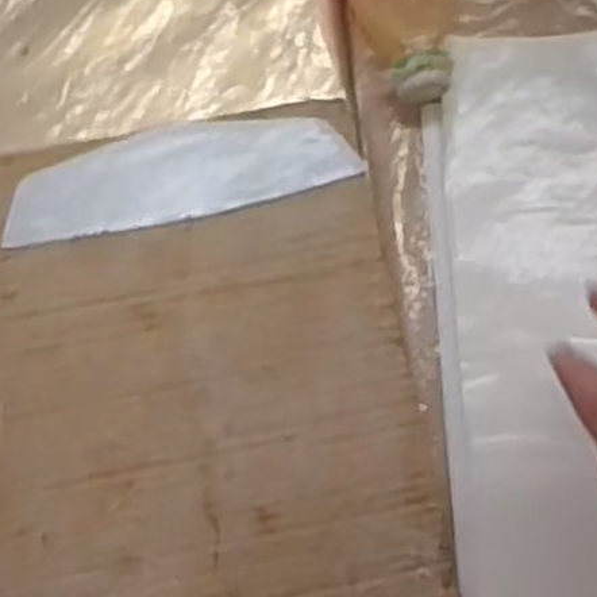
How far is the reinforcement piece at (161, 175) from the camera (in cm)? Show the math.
Edges: (2, 229), (362, 158)
Actual size ≈ 19.1 cm
Size in pixels = sqrt((362 - 2)^2 + (229 - 158)^2) = 367 px
Focal length ≈ 1040 px
Depth = focal length * actual size / size in pixels = 1040 * 19.1 / 367 = 54.1 cm
